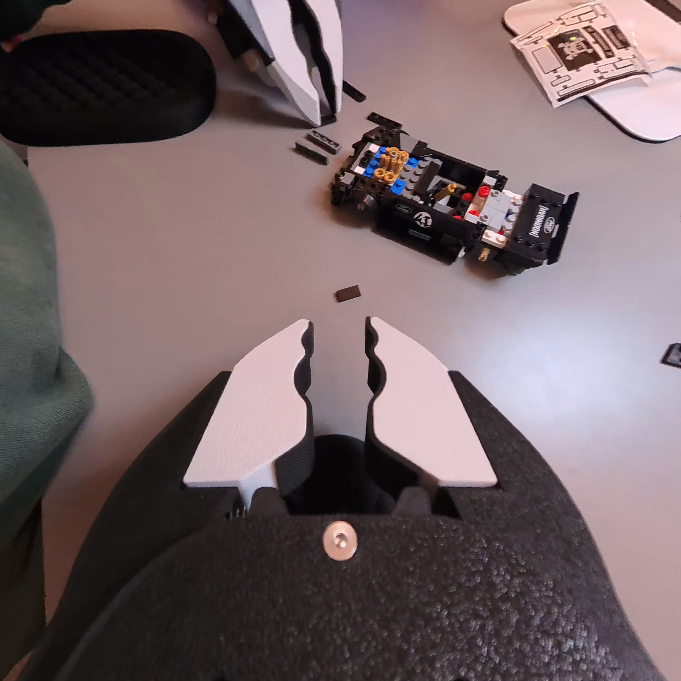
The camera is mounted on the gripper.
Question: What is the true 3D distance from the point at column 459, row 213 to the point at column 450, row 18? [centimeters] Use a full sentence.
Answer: The straight-line distance between the point at column 459, row 213 and the point at column 450, row 18 is 28.5 centimeters.

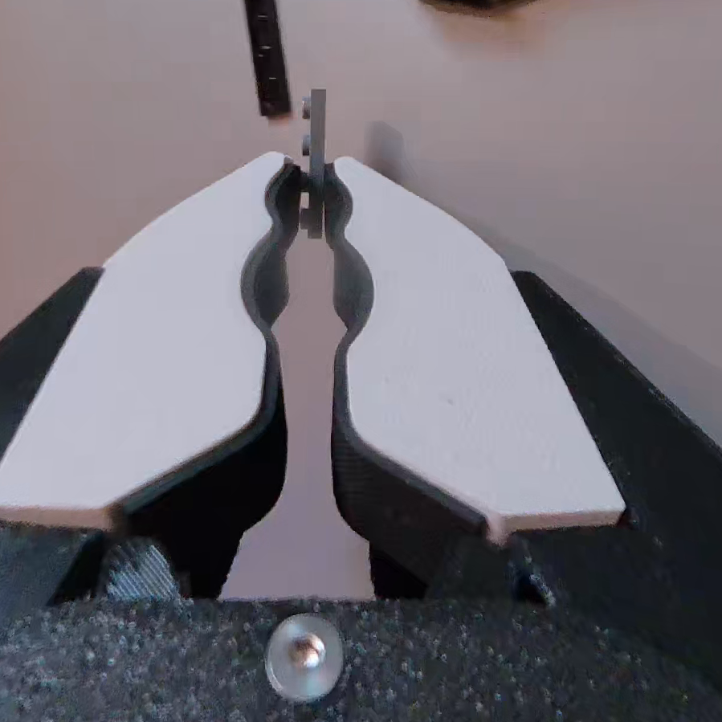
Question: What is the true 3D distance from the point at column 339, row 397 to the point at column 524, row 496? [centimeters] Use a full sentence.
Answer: The straight-line distance between the point at column 339, row 397 and the point at column 524, row 496 is 2.2 centimeters.

